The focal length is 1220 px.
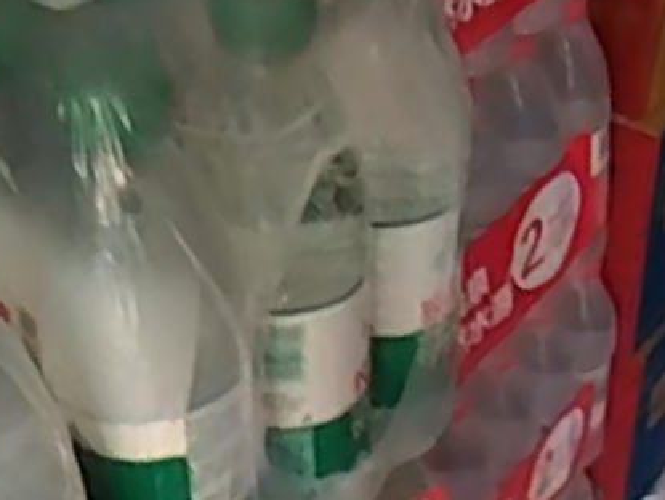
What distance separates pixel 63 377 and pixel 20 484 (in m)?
0.049

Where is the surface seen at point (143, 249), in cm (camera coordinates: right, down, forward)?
(-5.3, 0.0, 34.3)

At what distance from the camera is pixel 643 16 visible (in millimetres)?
854

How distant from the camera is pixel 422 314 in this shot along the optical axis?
1.525 feet

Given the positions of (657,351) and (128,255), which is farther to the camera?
(657,351)

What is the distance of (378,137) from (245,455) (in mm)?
120

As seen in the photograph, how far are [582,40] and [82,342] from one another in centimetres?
55.4

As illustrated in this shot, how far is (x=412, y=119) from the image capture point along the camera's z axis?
427mm

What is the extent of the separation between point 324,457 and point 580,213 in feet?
1.608

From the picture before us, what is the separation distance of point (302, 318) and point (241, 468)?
0.173 feet

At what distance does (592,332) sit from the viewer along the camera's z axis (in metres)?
0.999

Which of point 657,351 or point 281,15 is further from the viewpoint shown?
point 657,351

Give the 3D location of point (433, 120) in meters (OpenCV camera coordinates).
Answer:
(0.035, -0.045, 0.429)

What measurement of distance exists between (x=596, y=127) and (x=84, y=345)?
0.587 meters

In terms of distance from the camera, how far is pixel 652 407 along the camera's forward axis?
1100 millimetres

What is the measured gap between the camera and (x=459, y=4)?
0.677 m

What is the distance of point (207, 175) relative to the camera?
1.219 ft

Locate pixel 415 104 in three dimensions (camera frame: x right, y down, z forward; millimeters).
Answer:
(29, -50, 425)

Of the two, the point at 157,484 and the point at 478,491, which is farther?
the point at 478,491

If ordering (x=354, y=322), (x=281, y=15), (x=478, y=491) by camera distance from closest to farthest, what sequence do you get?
(x=281, y=15) < (x=354, y=322) < (x=478, y=491)

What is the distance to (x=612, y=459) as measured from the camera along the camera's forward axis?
1.102 m

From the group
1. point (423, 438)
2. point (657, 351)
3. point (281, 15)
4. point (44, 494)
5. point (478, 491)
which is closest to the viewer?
point (44, 494)

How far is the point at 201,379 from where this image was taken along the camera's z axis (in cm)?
36.3
